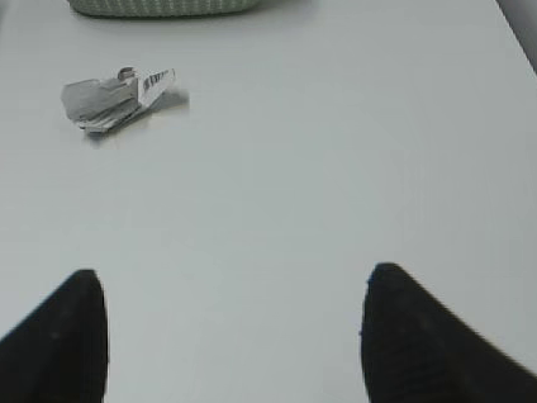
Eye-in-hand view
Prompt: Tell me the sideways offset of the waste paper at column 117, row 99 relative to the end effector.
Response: Left: 3.0 in.

